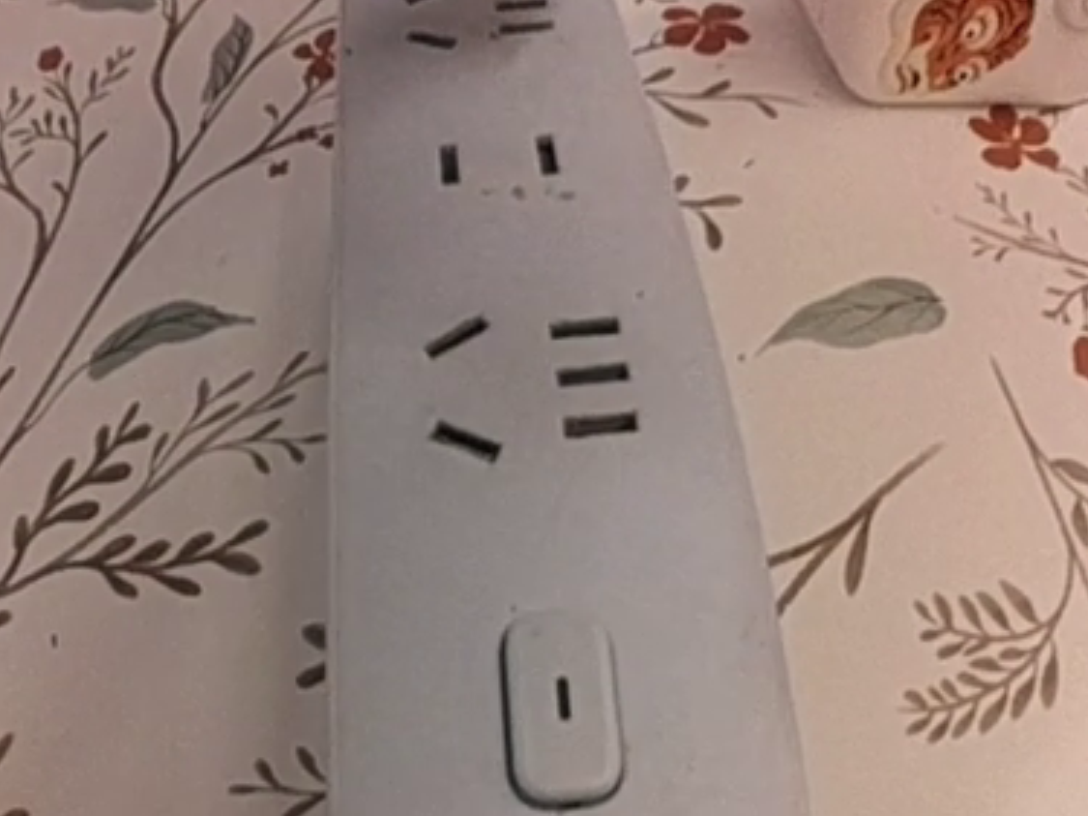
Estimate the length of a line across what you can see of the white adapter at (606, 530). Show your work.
Physical span: about 4.1 cm
Edges: (335, 537), (756, 527)
Span in the image = sqrt((756 - 335)^2 + (537 - 527)^2) = 421 px
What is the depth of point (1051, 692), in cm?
10.3
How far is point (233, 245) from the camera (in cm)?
16.1
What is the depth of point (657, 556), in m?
0.09
